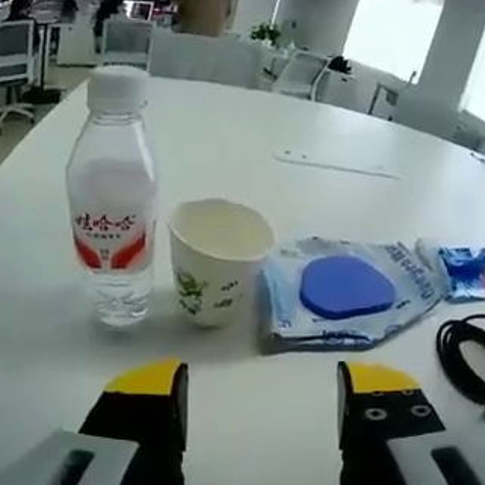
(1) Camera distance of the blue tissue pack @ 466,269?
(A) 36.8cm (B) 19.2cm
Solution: A
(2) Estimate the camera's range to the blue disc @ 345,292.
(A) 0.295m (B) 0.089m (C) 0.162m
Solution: A
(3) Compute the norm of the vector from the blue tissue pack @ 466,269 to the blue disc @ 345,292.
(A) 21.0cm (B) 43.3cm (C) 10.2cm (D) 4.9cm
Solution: A
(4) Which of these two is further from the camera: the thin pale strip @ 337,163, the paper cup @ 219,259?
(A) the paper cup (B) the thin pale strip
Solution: B
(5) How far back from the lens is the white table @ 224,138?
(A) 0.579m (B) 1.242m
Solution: A
